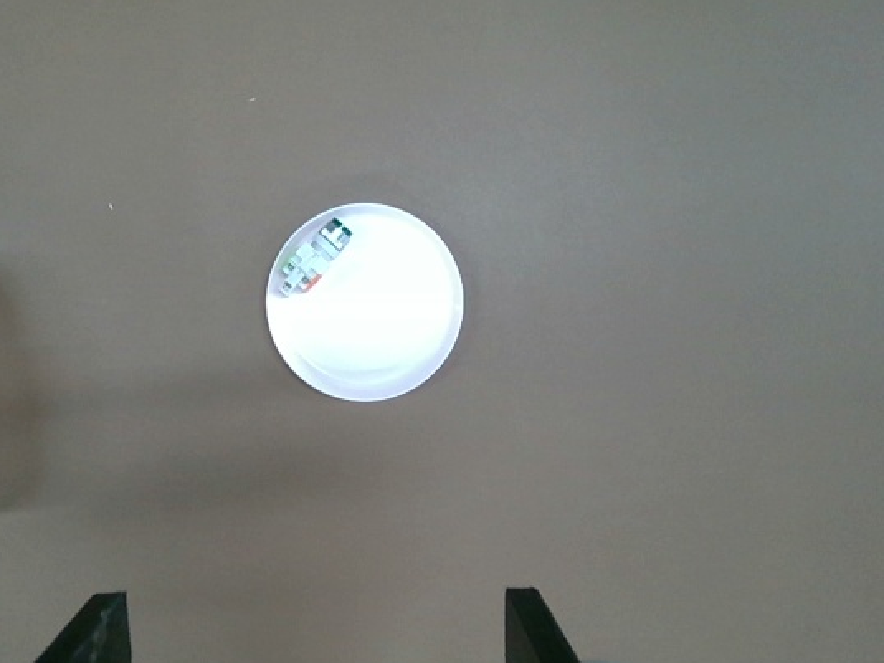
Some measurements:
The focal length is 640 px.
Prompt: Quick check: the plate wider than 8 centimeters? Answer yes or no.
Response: Yes.

